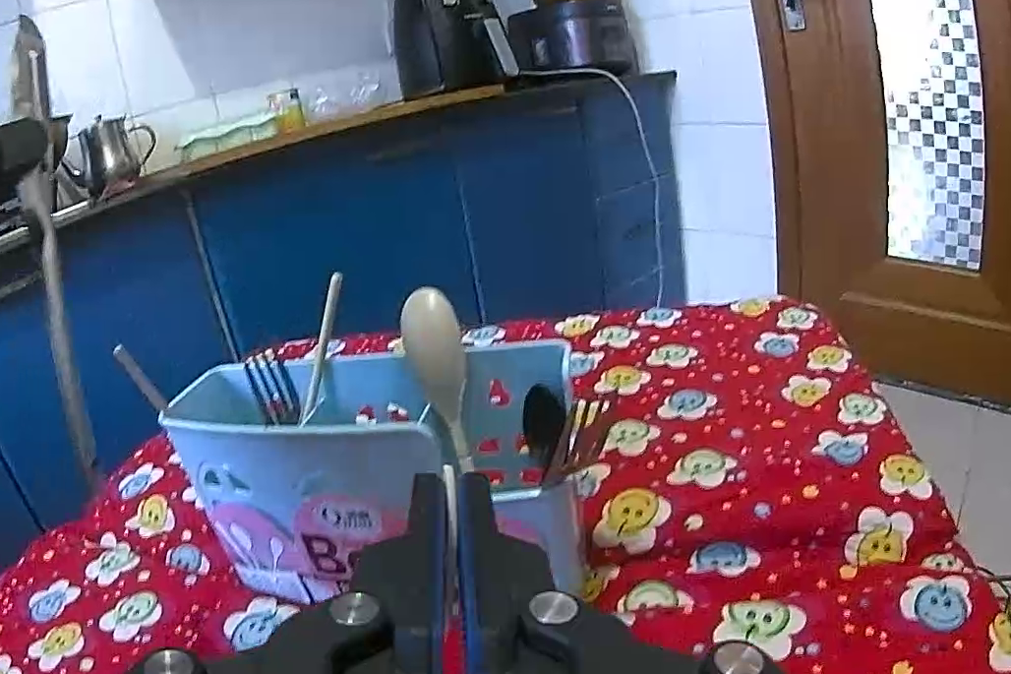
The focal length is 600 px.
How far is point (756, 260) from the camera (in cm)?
143.9
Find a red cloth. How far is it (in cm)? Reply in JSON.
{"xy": [788, 541], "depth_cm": 25.8}
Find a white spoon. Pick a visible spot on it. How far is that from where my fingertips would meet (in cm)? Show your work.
Where the fingertips would meet: pixel (449, 504), depth ≈ 12.9 cm
White spoon: pixel (436, 344), depth ≈ 26.7 cm
Ahead = object depth - fingertip depth = 26.7 - 12.9 = 13.8 cm
Right of the fingertips ≈ -0.5 cm
Down from the fingertips ≈ -3.4 cm
Distance = √(ahead² + right² + down²) = √(13.8² + (-0.5)² + (-3.4)²) = 14.2 cm
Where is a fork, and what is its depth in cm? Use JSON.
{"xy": [271, 389], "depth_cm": 30.7}
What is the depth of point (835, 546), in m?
0.25
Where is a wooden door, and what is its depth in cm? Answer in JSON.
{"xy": [906, 30], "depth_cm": 89.1}
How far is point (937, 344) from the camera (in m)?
1.08
